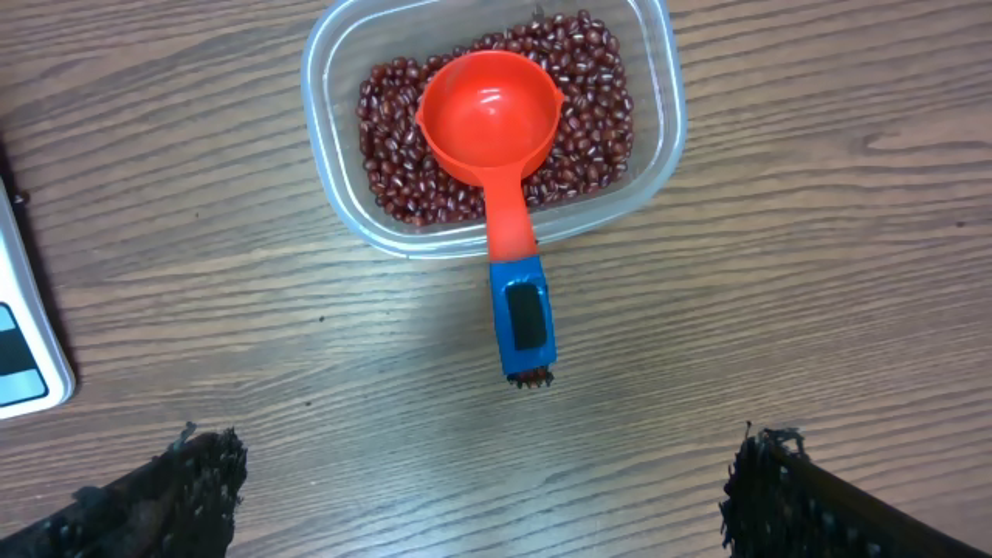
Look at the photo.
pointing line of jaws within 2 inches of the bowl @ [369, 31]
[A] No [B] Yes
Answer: A
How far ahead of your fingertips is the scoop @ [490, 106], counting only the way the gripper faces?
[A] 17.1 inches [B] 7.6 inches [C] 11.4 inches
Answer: B
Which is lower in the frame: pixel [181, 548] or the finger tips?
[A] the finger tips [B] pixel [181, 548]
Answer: B
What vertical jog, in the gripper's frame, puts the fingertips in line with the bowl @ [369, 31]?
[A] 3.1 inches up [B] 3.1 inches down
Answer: A
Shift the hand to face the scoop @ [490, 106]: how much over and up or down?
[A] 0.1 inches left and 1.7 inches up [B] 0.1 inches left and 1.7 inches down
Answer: A
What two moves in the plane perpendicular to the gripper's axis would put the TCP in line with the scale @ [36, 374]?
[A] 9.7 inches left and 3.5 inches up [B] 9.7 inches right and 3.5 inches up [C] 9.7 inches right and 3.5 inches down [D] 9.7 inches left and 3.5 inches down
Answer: D
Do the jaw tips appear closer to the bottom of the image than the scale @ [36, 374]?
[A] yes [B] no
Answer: A
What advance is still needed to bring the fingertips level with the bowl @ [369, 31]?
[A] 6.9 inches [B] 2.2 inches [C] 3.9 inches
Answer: A
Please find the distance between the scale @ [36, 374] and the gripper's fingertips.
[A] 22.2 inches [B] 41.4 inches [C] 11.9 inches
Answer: C
